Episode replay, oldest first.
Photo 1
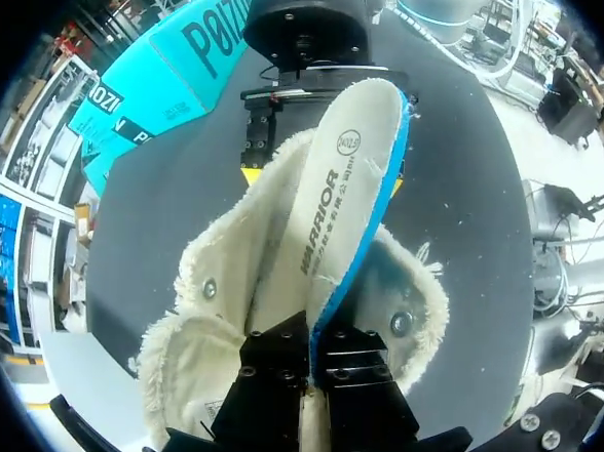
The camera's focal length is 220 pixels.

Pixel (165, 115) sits 24.3 cm from the camera.
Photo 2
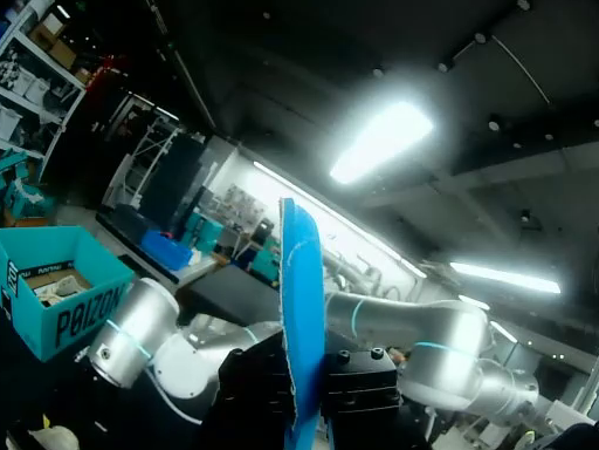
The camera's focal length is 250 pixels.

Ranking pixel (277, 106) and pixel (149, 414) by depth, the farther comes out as pixel (277, 106).
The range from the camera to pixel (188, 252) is 147.0 cm.
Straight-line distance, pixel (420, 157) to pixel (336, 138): 153.8 cm.
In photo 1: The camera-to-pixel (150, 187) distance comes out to 24.9 cm.
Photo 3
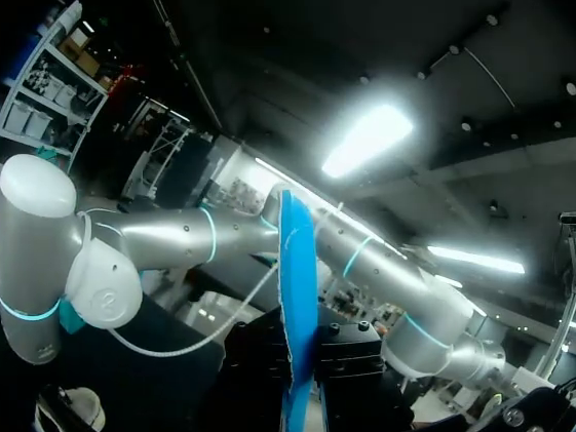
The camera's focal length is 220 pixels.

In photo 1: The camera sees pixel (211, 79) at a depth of 24.3 cm.
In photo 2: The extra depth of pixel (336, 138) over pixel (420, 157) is 105.0 cm.
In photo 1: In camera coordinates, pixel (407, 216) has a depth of 16.0 cm.
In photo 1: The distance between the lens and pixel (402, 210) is 16.2 cm.
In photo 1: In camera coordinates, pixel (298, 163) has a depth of 14.3 cm.
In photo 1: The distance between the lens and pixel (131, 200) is 25.7 cm.
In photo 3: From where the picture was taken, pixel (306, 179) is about 580.8 cm away.
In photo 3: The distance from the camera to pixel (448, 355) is 25.4 cm.
